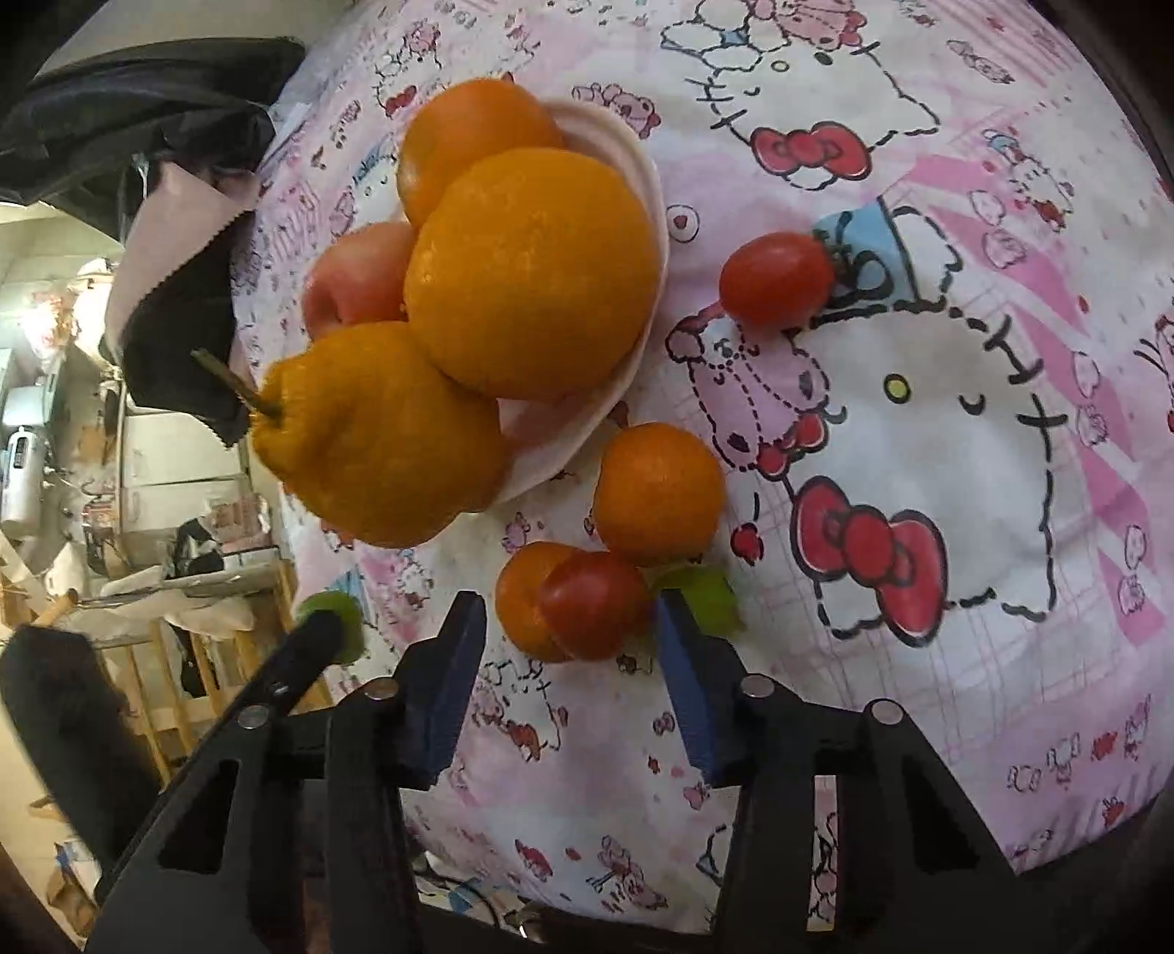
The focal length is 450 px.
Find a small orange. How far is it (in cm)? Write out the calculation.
Position in the image: (523, 599)
Endpoints: (530, 658), (539, 542)
Size in the image = √((539 - 530)² + (658 - 542)²) = 116 px
Physical size ≈ 4.3 cm
Distance = focal length × physical size / size in the image = 450 × 4.3 / 116 = 16.7 cm
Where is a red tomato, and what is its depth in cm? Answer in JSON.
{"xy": [593, 604], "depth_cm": 12.3}
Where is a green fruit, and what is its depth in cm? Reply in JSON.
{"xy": [703, 593], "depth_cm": 13.1}
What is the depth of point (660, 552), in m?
0.125
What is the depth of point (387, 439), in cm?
12.0
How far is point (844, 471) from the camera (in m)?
0.117
